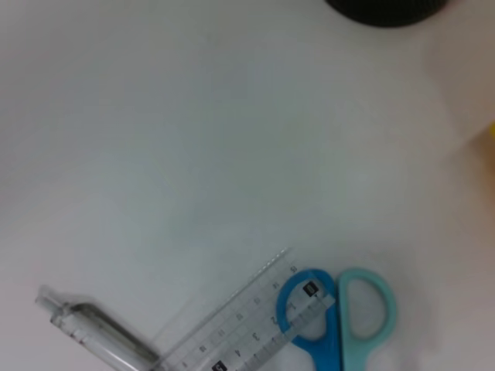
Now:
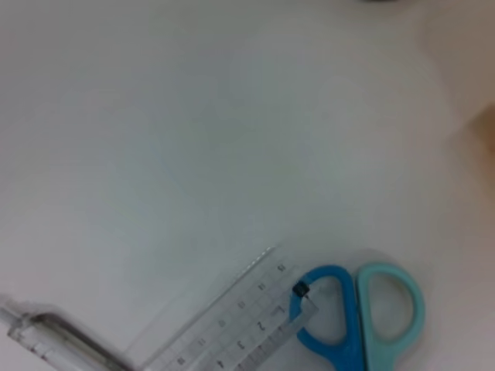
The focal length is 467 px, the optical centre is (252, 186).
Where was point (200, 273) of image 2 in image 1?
[221, 271]
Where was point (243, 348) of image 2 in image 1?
[258, 340]
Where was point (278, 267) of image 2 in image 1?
[291, 268]
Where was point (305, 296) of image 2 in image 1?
[315, 295]
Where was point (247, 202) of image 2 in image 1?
[263, 208]
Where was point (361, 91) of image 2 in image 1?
[370, 110]
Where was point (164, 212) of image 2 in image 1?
[189, 216]
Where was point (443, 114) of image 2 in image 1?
[445, 133]
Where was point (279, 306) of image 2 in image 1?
[291, 303]
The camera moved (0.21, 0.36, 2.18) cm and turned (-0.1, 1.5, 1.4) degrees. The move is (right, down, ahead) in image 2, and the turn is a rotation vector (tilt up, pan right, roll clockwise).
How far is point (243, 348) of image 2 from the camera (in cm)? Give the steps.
Match in image 1: (258, 340)
Lens distortion: small
Corrected for the turn = (258, 340) rotated by (0.1, -1.5, -1.4) degrees = (250, 339)
Parallax in y = 339 - 348 = -9 px, too small to triangulate
Depth ~ 17.7 cm
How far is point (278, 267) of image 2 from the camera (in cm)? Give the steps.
Match in image 1: (291, 268)
Lens distortion: small
Corrected for the turn = (291, 268) rotated by (0.1, -1.5, -1.4) degrees = (281, 266)
Parallax in x = 281 - 278 = 3 px, too small to triangulate
Depth ~ 18.2 cm
